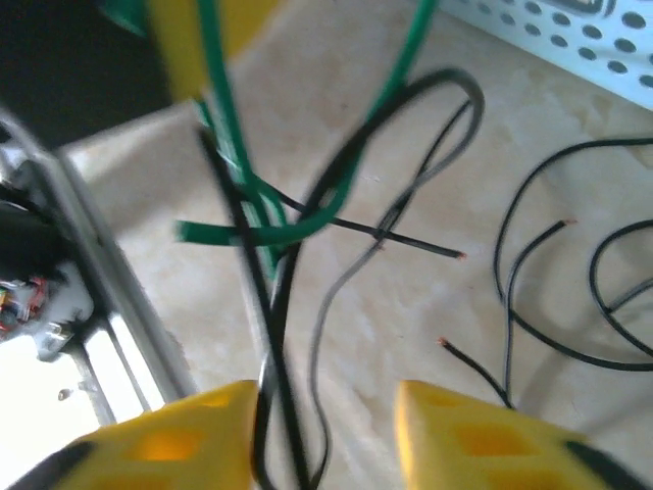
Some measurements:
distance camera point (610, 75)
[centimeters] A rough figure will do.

approx. 19 centimeters

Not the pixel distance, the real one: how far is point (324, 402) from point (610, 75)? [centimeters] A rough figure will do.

approx. 22 centimeters

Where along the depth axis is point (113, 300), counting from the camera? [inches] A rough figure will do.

approx. 12 inches

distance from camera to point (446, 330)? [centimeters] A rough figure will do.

approx. 21 centimeters

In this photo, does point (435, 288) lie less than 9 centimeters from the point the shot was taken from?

no

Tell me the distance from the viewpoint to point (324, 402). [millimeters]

approx. 223 millimeters

